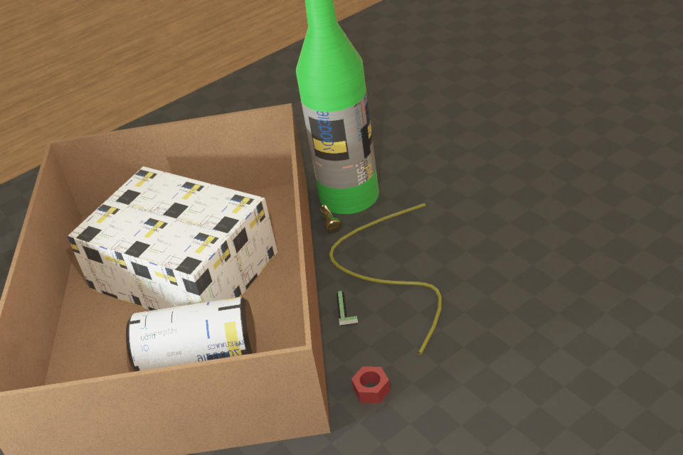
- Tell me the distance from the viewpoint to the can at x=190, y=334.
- 87.1 centimetres.
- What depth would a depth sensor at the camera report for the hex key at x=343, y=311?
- 94.4 centimetres.
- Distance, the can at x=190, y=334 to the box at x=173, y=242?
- 12.0 centimetres.
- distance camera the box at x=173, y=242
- 94.3 centimetres.
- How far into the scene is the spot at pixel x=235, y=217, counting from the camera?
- 96.2 centimetres.
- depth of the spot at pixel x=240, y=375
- 77.1 centimetres.
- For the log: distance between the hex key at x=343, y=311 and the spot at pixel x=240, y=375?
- 19.9 centimetres.
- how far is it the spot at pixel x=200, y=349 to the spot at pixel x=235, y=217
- 16.1 centimetres.
